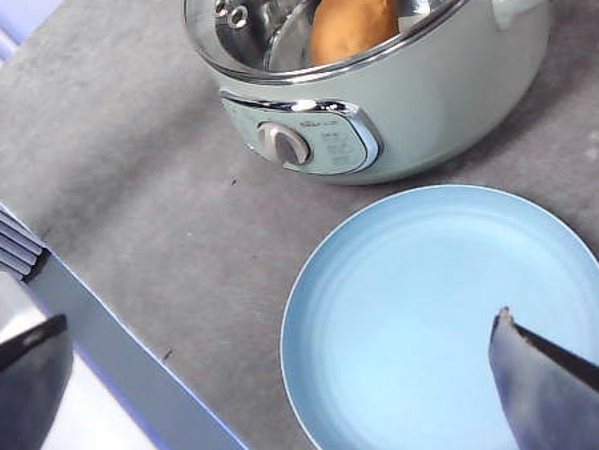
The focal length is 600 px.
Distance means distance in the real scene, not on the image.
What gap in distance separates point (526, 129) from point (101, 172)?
0.406m

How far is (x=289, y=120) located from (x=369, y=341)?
0.508ft

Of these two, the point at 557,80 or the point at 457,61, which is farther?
the point at 557,80

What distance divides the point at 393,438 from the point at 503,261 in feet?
0.432

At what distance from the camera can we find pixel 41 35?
0.810 m

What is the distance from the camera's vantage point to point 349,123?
372 millimetres

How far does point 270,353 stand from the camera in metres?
0.432

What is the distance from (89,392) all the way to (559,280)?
360 millimetres

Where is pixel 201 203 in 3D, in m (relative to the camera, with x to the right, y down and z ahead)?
(-0.087, -0.020, 0.533)

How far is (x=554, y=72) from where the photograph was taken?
0.450m

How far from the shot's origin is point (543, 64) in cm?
45.7

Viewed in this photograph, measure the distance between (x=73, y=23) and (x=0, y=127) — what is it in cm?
17.3

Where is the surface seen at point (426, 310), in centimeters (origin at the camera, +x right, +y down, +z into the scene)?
(8.3, 5.6, 39.5)

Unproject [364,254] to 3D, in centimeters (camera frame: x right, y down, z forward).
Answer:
(4.6, 2.1, 42.9)

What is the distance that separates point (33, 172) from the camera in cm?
65.9

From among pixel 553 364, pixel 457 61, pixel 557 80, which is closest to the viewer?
pixel 553 364

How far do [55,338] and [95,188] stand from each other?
0.515 m

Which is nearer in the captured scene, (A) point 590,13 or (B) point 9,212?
(A) point 590,13

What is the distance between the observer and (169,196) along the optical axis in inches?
21.83

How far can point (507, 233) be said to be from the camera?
15.54 inches

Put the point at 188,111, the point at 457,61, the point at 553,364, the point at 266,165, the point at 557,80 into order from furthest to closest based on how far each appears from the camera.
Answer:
1. the point at 188,111
2. the point at 266,165
3. the point at 557,80
4. the point at 457,61
5. the point at 553,364

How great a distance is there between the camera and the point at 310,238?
0.467 m

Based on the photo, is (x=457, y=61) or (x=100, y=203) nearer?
(x=457, y=61)
